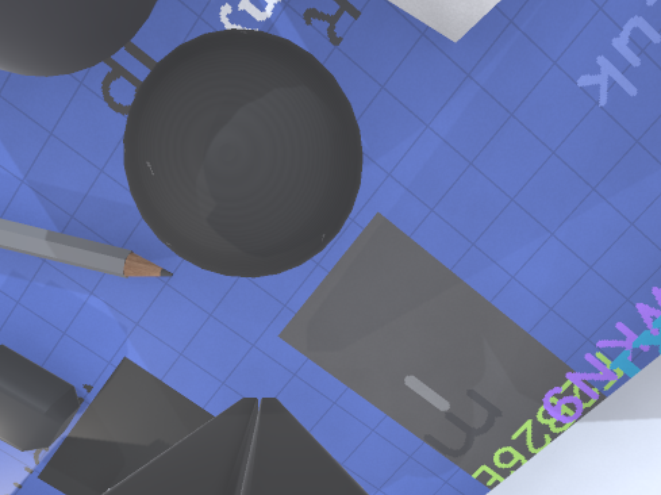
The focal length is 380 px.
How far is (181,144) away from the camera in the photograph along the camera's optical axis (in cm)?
6.7

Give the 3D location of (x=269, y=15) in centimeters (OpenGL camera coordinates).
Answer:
(-1.9, 6.9, -11.7)

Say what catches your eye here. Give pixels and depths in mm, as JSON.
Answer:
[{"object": "pencil", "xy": [7, 234], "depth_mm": 109}, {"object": "ball", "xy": [242, 153], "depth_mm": 67}, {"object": "plug", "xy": [0, 392], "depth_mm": 107}]

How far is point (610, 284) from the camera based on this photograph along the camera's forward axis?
13.9 centimetres

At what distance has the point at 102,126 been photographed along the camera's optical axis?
116 mm

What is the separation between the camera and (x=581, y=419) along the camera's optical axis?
145 millimetres

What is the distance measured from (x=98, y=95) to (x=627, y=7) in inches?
6.39

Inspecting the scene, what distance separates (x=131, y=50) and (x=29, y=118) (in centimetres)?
3.9

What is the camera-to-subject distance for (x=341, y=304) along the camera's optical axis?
0.13m

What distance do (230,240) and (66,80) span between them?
0.09 m

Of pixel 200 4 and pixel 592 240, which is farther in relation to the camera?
pixel 592 240

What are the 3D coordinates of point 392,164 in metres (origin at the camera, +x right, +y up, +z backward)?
(0.020, 0.026, -0.126)

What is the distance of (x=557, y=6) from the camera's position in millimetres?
125

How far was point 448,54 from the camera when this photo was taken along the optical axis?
12.3 centimetres

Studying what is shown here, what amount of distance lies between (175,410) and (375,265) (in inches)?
3.57

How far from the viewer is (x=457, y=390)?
140mm
